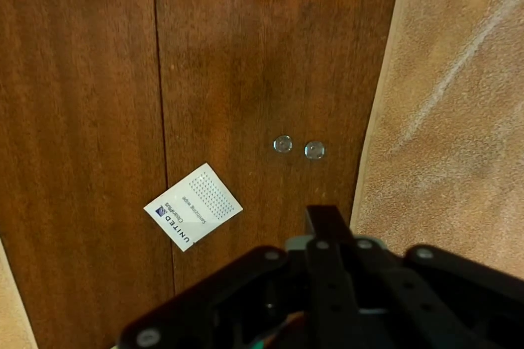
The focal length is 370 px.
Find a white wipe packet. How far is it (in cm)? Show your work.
Position in the image: (197, 204)
Edges: (163, 229), (224, 185)
Apparent size = sqrt((224 - 163)**2 + (229 - 185)**2) = 75 px
Real size ~ 7.9 cm
Distance = focal length * real size / apparent size = 370 * 7.9 / 75 = 39.0 cm
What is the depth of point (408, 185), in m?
0.395
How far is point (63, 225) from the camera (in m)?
0.366
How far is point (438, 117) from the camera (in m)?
0.375
